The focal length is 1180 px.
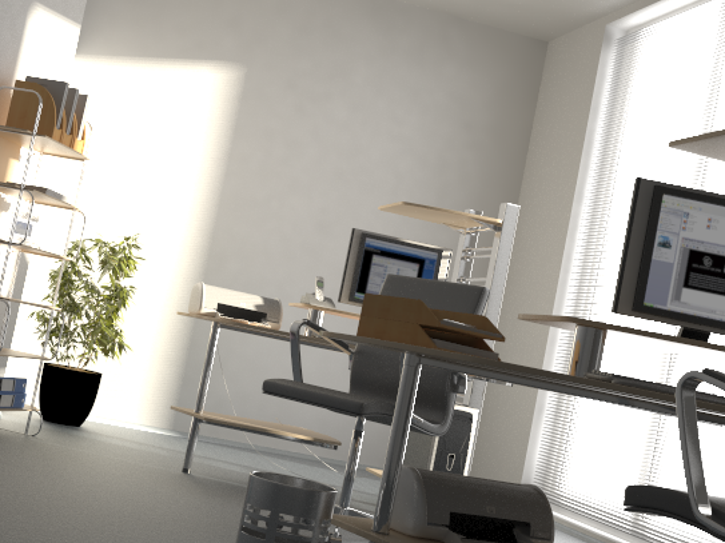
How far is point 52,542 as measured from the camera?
130 inches

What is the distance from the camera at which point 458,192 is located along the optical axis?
7.74m

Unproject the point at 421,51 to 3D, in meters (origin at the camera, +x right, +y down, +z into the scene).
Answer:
(0.38, -1.43, 7.68)

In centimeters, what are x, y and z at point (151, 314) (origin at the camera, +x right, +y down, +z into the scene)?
(-129, 26, 715)

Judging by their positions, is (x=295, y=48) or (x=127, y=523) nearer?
(x=127, y=523)

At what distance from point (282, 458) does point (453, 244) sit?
70.1 inches

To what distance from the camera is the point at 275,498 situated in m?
2.65

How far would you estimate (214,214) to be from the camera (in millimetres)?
7274

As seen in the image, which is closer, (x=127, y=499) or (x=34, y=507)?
(x=34, y=507)

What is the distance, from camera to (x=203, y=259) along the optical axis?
7.25 m

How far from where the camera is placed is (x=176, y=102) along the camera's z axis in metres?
7.22

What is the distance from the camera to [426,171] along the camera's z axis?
25.2ft

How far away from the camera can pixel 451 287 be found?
4682mm

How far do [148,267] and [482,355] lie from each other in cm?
450

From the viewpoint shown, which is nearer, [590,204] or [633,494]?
[633,494]

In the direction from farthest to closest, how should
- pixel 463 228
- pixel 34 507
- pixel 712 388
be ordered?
pixel 463 228
pixel 712 388
pixel 34 507

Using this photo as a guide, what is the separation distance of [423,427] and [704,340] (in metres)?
1.33

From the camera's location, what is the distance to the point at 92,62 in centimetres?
707

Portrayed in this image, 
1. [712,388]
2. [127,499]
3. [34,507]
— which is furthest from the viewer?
[712,388]

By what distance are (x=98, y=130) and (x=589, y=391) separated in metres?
4.90

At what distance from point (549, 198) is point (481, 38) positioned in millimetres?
1204

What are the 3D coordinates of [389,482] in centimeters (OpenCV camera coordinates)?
(6, 50, 283)

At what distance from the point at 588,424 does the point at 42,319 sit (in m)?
3.10
